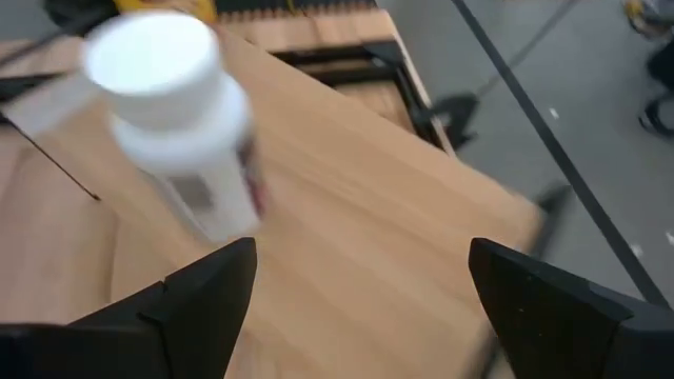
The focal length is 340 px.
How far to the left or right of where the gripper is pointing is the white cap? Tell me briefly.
8 centimeters to the left, approximately.
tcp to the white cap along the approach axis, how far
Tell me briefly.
That'd be 5 centimeters.
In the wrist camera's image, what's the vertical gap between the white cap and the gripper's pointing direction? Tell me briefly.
Approximately 6 centimeters up.
